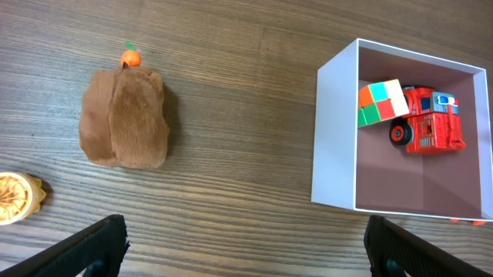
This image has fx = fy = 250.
<question>If x runs from the photo's left edge rightward, is the brown plush toy's x minus the coloured cube at (382, 104)'s x negative?</question>
<answer>yes</answer>
<question>Does the coloured cube at (382, 104) miss out on being the more distant of it and the brown plush toy from the lens?</question>
<answer>no</answer>
<question>Subtracting the camera distance of the brown plush toy from that of the coloured cube at (382, 104), is the result negative or positive?</question>
<answer>positive</answer>
<question>Seen from the camera, does reaching the coloured cube at (382, 104) from its right put the hand between the brown plush toy and the coloured cube at (382, 104)?</question>
<answer>no</answer>
